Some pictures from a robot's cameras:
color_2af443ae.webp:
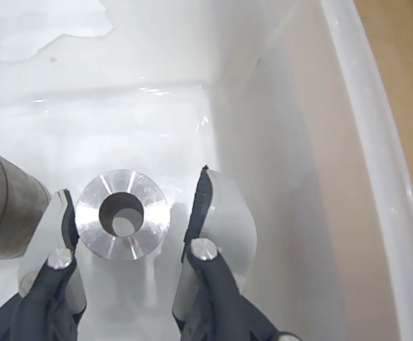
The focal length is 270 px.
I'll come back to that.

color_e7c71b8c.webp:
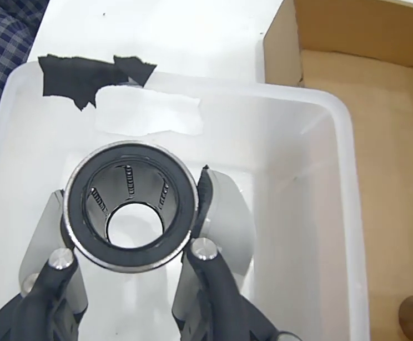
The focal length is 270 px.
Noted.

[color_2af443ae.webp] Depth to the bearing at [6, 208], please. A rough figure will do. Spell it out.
nine centimetres

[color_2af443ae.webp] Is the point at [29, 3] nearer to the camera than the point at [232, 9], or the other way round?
the point at [29, 3]

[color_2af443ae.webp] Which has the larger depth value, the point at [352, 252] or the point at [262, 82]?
the point at [262, 82]

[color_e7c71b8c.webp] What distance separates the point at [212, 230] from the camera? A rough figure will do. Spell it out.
ten centimetres

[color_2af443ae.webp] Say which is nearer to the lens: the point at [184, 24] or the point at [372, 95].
the point at [372, 95]

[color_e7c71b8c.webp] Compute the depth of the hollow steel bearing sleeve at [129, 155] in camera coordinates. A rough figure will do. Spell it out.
eleven centimetres

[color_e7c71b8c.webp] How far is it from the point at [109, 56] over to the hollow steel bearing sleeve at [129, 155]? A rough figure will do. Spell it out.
twenty-one centimetres

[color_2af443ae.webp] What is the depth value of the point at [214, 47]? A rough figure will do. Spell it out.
fifteen centimetres

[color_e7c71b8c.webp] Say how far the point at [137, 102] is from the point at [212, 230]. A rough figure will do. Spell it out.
ten centimetres

